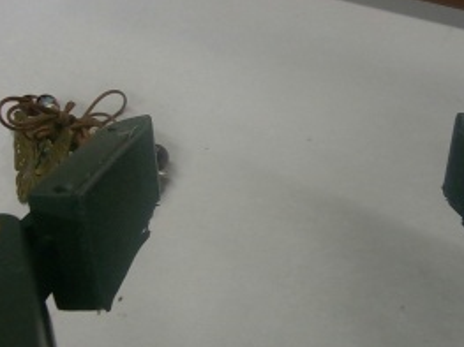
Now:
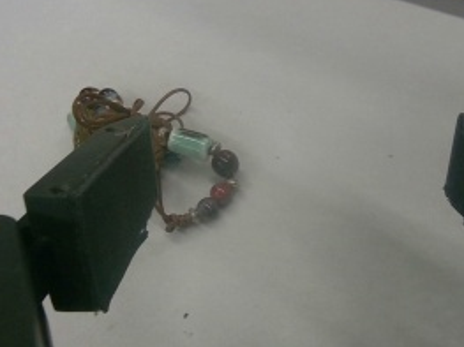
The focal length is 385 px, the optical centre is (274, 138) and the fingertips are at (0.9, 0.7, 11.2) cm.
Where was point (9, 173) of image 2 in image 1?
out of view
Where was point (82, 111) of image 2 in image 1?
[20, 117]
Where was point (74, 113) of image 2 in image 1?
[10, 119]
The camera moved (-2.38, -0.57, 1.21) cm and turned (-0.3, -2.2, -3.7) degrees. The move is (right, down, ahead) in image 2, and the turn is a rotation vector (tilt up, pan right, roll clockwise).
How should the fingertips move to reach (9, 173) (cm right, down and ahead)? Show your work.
In image 1: out of view, so can't triangulate
Estimated depth ≈ 16.0 cm
Right of the camera = (x - centre x) · depth / focal length = (9 - 274) · 16.0 / 385 = -11.0 cm
Down from the camera = (y - centre y) · depth / focal length = (173 - 138) · 16.0 / 385 = 1.5 cm
From the fingertips = (right, down, depth) - fingertips = (-11.0, 1.5, 16.0) - (0.9, 0.7, 11.2) = (-11.9, 0.8, 4.8) cm
Between the fingers? no
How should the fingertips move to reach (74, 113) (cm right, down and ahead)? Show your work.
In image 1: (10, 119)
Lens distortion: small
Corrected for the turn = (10, 119) rotated by (0.3, 2.2, 3.7) degrees = (33, 101)
Parallax in x = 33 - 74 = -41 px
Pixels from centre = 33 - 274 = -241 px
Depth = (focal length · move right - pixels from centre · move ahead) / parallax = (385 · (-2.38) - (-241) · 1.21) / (-41) = (-916.3 - (-291.61)) / (-41) = -624.69 / (-41) = 15.2 cm
Right of the camera = (x - centre x) · depth / focal length = (74 - 274) · 15.2 / 385 = -7.9 cm
Down from the camera = (y - centre y) · depth / focal length = (113 - 138) · 15.2 / 385 = -1.0 cm
From the fingertips = (right, down, depth) - fingertips = (-7.9, -1.0, 15.2) - (0.9, 0.7, 11.2) = (-8.8, -1.7, 4.0) cm
Between the fingers? no
